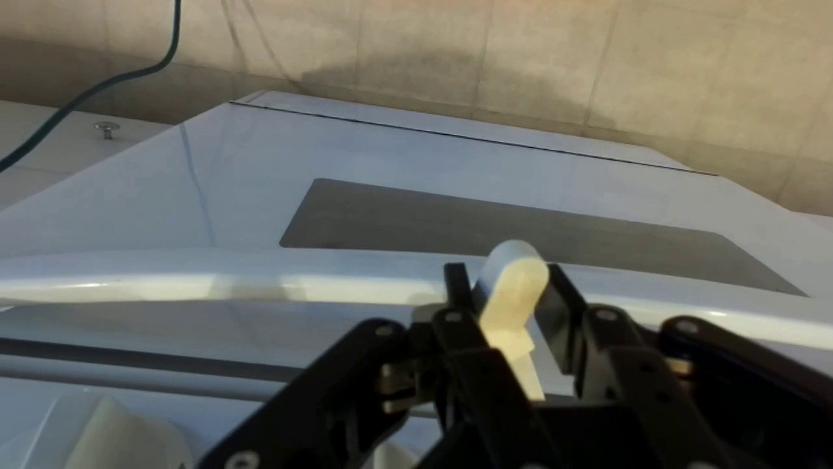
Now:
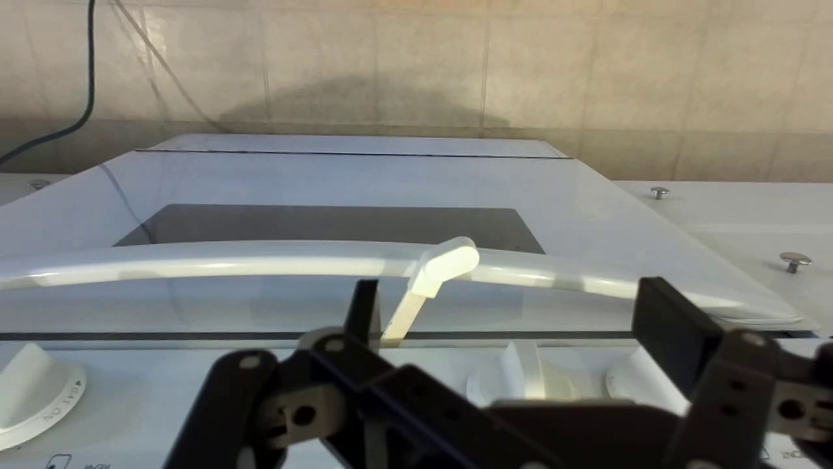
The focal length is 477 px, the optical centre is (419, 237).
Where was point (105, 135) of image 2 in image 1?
[167, 79]
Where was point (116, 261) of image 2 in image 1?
[412, 274]
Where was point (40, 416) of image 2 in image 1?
out of view
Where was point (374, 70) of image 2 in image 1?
[481, 46]
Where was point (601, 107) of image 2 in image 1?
[717, 120]
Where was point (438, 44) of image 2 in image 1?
[558, 27]
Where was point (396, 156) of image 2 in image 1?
[526, 148]
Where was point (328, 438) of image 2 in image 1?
on the gripper
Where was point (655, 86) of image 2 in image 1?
[779, 105]
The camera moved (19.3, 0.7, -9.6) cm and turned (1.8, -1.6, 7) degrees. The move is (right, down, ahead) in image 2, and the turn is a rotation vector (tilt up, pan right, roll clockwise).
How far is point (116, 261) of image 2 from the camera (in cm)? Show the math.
Same point in image 1: (412, 274)
Lens distortion: small
Without the rotation = (412, 274) rotated by (-1.8, 1.6, -7) degrees = (431, 289)
Shift in x = 431 - 116 = 315 px
Pixels from centre = 431 - 419 = 12 px
Depth = (focal length * move right - pixels from centre * move ahead) / shift = (477 * 19.3 - 12 * (-9.6)) / 315 = (9206.1 - (-115.2)) / 315 = 9321.3 / 315 = 29.6 cm
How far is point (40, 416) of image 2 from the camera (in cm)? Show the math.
Same point in image 1: out of view, so can't triangulate
Depth: about 22.4 cm
